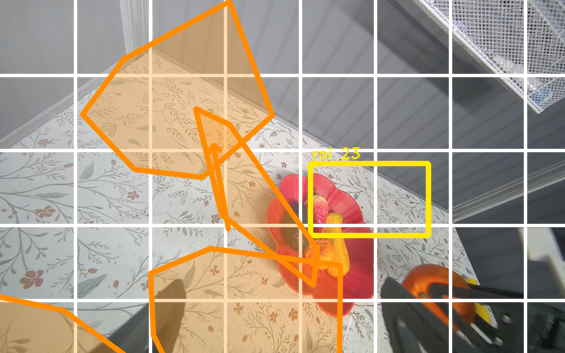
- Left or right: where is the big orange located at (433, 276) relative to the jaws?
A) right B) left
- A
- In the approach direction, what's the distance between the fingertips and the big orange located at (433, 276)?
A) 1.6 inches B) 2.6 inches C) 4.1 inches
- C
